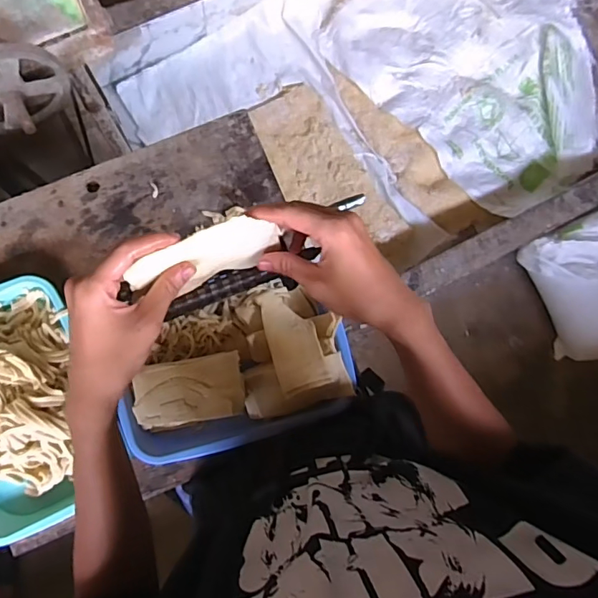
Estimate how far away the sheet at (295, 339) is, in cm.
64.7
